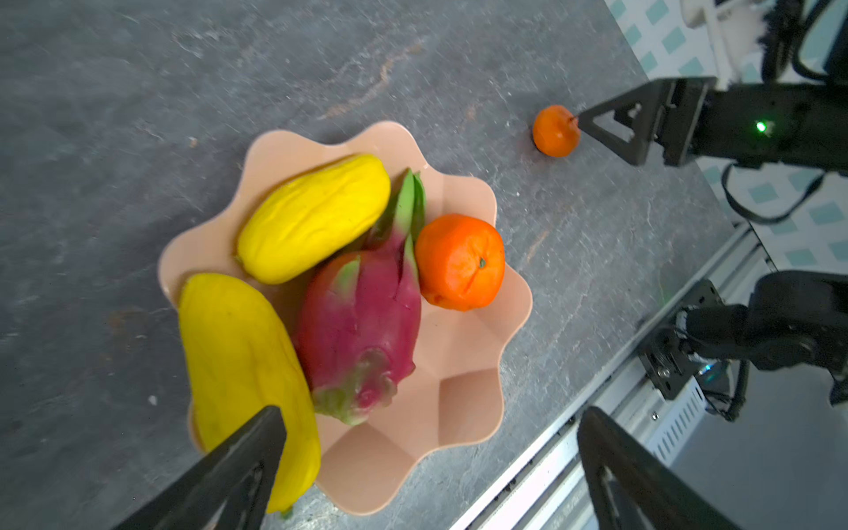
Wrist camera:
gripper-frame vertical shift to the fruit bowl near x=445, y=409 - Down: 11.5 cm
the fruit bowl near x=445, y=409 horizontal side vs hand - Right
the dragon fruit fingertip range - 9.4 cm
